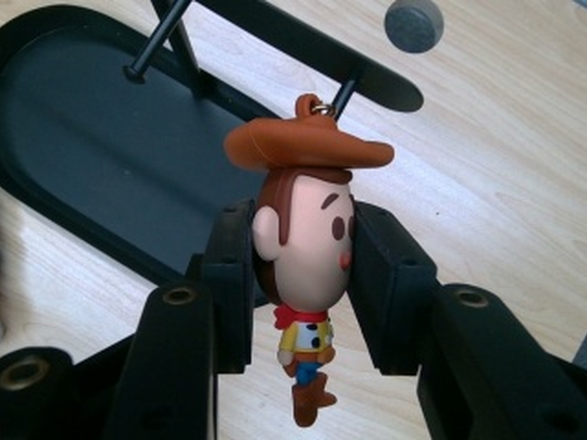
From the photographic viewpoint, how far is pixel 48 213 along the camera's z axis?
0.299m

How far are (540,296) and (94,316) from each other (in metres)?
0.363

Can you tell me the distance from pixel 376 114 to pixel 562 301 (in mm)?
216

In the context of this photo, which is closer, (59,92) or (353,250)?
(353,250)

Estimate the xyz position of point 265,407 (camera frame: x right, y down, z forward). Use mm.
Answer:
(-23, 151, 318)

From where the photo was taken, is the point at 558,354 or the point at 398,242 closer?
the point at 398,242

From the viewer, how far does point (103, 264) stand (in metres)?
0.312

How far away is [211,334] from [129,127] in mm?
292

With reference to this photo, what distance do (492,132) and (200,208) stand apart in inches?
9.75

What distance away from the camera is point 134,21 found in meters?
0.319

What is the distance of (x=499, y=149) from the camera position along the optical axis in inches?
13.36

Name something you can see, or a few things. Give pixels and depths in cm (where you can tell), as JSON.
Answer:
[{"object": "peg", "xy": [345, 90]}, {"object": "grey round disc", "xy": [413, 22], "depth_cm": 33.7}]

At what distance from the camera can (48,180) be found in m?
0.308

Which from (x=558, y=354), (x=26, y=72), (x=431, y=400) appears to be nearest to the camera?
(x=431, y=400)

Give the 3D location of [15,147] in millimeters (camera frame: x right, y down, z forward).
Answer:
(-224, -58, 306)

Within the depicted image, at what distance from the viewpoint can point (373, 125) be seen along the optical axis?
33.1cm

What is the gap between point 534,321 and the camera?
0.338 meters

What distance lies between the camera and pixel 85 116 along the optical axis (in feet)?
1.017
